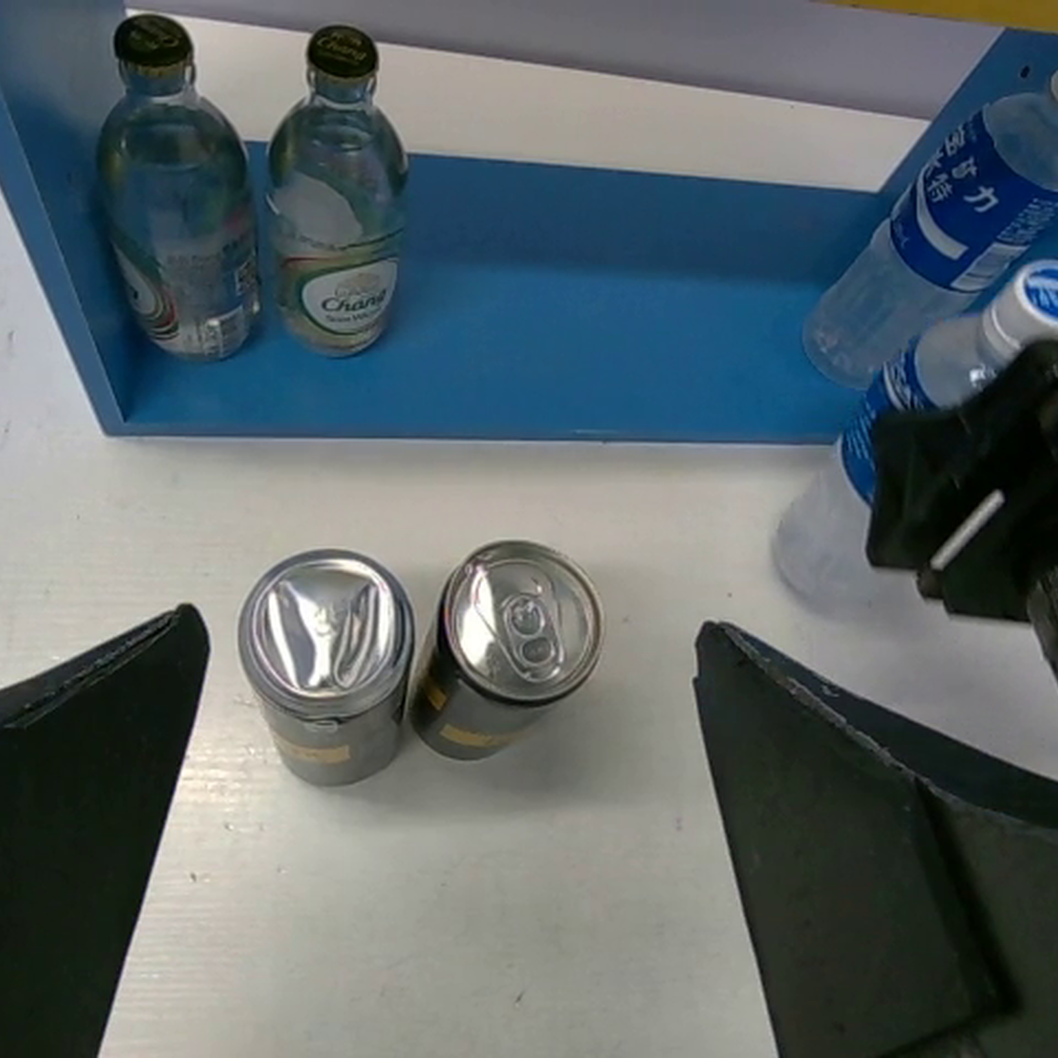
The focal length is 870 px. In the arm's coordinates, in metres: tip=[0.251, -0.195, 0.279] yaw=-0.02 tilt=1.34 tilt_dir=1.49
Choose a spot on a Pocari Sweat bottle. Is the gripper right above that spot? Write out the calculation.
Pocari Sweat bottle: at (1006, 175)
Going straight down, the gripper lands at: (338, 826)
Gap right in the image ≈ 0.266 m
Gap up in the image ≈ 0.267 m
Image right, in the arm's axes = (cos(yaw), sin(yaw)) = (cos(-0.02), sin(-0.02)) = (1.000, -0.020)
Image up, in the arm's axes = (-sin(yaw), cos(yaw)) = (0.020, 1.000)
Move = gap right · image right + gap up · image up = 0.266 · (1.000, -0.020) + 0.267 · (0.020, 1.000) = (0.271, 0.262) m
Goal = tip + move = (0.251, -0.195) + (0.271, 0.262) = (0.522, 0.067) m
Distance to move = √(0.271² + 0.262²) = 0.377 m
Lined up (within 0.02 m)? 0.377 ≥ 0.02, so no
